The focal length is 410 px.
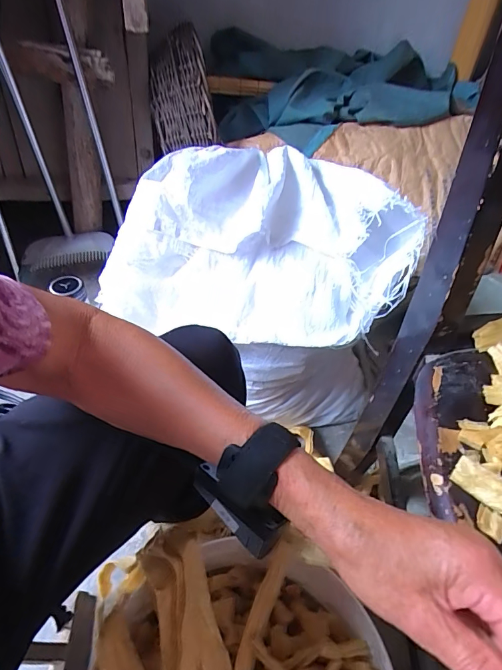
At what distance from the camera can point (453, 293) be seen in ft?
1.199

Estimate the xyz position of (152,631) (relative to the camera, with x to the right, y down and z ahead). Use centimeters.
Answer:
(-9.7, 29.1, 40.0)

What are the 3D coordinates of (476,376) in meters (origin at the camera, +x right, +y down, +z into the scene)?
(0.207, 0.038, 0.374)

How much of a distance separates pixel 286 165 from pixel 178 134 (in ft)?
1.375

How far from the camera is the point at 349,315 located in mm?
558

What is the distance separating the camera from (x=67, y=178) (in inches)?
37.11

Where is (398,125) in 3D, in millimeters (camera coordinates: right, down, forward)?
(359, -509, 990)

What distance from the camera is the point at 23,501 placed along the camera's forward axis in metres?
0.297

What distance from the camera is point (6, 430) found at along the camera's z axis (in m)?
0.313

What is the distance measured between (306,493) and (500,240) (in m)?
1.081

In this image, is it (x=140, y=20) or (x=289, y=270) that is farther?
(x=140, y=20)

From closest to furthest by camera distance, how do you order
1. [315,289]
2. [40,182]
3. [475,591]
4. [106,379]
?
[475,591], [106,379], [315,289], [40,182]

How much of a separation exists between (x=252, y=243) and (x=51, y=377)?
1.130 feet

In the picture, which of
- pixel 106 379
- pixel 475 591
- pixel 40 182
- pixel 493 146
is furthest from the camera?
pixel 40 182

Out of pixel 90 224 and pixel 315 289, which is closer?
pixel 315 289

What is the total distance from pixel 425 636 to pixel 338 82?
3.730ft

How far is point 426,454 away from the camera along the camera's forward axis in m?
0.322

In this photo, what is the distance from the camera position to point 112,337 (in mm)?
281

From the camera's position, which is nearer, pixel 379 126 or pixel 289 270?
pixel 289 270

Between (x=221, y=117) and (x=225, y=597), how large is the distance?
1.016 m

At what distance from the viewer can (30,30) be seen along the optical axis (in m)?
0.709

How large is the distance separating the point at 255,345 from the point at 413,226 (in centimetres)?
24.8

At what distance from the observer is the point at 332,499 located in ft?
0.709
